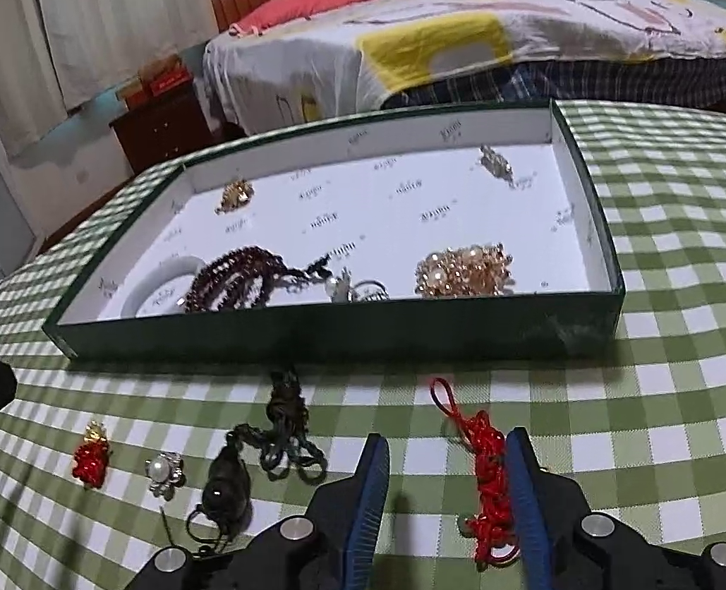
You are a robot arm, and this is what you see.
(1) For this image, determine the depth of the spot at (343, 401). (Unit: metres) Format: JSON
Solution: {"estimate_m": 0.167}
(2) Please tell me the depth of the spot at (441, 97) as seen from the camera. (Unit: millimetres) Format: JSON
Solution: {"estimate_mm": 521}
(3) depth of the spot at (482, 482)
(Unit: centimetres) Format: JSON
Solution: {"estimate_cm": 12.2}
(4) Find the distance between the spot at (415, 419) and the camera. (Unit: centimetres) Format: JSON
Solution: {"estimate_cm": 15.2}
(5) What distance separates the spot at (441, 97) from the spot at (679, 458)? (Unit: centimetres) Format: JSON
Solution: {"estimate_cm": 52.0}
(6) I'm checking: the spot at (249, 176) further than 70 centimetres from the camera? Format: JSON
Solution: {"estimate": false}
